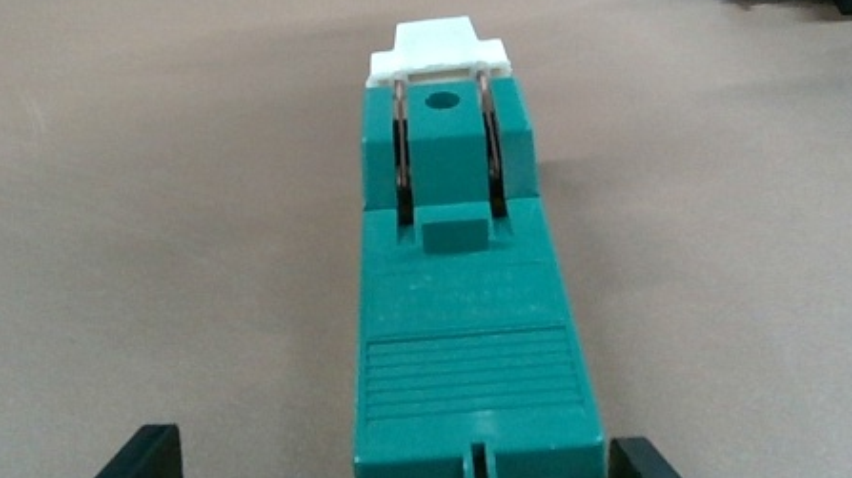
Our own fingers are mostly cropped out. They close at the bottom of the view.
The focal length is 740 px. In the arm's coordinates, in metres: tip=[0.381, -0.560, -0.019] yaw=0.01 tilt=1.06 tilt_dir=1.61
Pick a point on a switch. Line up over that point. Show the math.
Switch: pixel (469, 296)
Spot straight below the gripper: (397, 470)
Gap right in the image ≈ 0.017 m
Gap up in the image ≈ 0.013 m
Image right, in the arm's axes = (cos(yaw), sin(yaw)) = (cos(0.01), sin(0.01)) = (1.000, 0.010)
Image up, in the arm's axes = (-sin(yaw), cos(yaw)) = (-0.010, 1.000)
Move = gap right * image right + gap up * image up = 0.017 * (1.000, 0.010) + 0.013 * (-0.010, 1.000) = (0.017, 0.013) m
Goal = tip + move = (0.381, -0.560) + (0.017, 0.013) = (0.398, -0.547) m
Distance to move = sqrt(0.017^2 + 0.013^2) = 0.021 m
Lined up before the move (within 0.02 m)? 0.021 >= 0.02, so no
